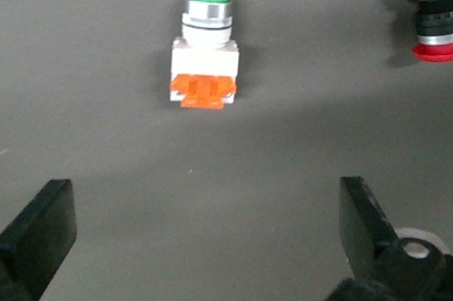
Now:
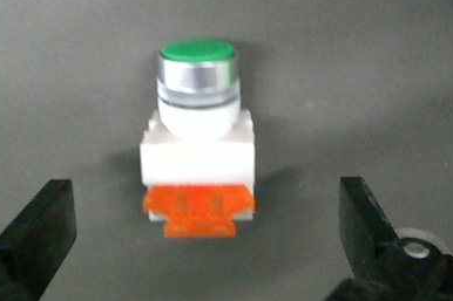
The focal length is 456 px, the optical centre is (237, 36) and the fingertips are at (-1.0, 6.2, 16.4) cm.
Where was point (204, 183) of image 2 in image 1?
[207, 75]
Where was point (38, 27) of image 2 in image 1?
out of view
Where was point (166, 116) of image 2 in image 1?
[186, 33]
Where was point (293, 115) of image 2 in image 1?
[261, 45]
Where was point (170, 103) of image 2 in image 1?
[190, 25]
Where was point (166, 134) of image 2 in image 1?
[186, 44]
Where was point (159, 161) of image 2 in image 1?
[182, 59]
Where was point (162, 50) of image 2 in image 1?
out of view
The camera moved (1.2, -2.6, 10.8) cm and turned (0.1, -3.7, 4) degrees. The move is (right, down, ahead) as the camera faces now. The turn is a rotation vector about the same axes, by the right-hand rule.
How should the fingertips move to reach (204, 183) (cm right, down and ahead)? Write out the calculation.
Same point in image 1: (207, 75)
Lens distortion: small
Corrected for the turn = (207, 75) rotated by (-0.1, 3.7, -4) degrees = (239, 77)
Parallax in y = 77 - 183 = -106 px
Pixels from centre = 77 - 36 = 41 px
Depth = (focal length × move down - pixels from centre × move ahead) / parallax = (456 × (-2.6) - 41 × 10.8) / (-106) = (-1185.6 - 442.8) / (-106) = -1628.4 / (-106) = 15.4 cm
Right of the camera = (x - centre x) × depth / focal length = (204 - 237) × 15.4 / 456 = -1.1 cm
Down from the camera = (y - centre y) × depth / focal length = (183 - 36) × 15.4 / 456 = 5.0 cm
Offset = (right, down, depth) - fingertips = (-1.1, 5.0, 15.4) - (-1.0, 6.2, 16.4) = (-0.1, -1.2, -1.0) cm
Would the fingertips close on that exact spot? maybe
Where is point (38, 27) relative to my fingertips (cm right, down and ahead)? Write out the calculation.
Same point in image 1: out of view, so can't triangulate
Estimated depth ≈ 16.4 cm
Right of the camera = (x - centre x) × depth / focal length = (38 - 237) × 16.4 / 456 = -7.2 cm
Down from the camera = (y - centre y) × depth / focal length = (27 - 36) × 16.4 / 456 = -0.3 cm
Offset = (right, down, depth) - fingertips = (-7.2, -0.3, 16.4) - (-1.0, 6.2, 16.4) = (-6.2, -6.5, 0.0) cm
Would the fingertips close on that exact spot? no
